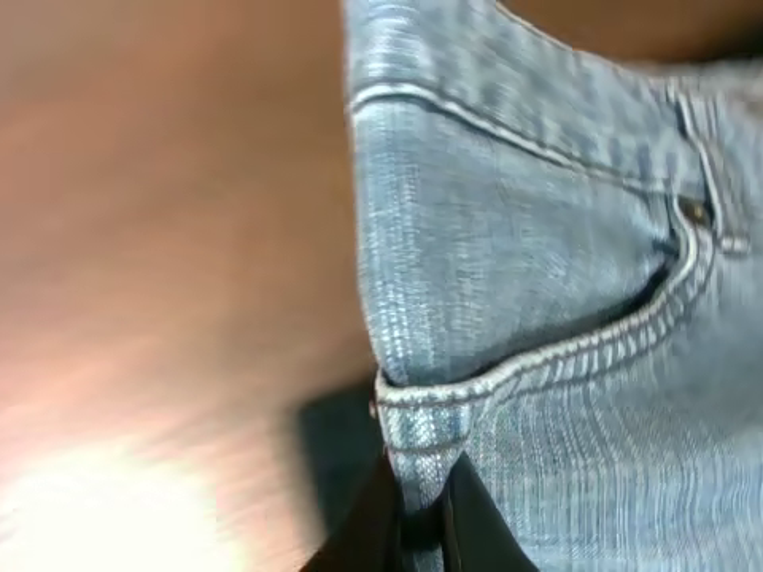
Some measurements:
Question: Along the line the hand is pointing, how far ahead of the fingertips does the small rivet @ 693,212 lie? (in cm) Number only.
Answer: 20.3

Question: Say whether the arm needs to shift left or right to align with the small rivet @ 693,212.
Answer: right

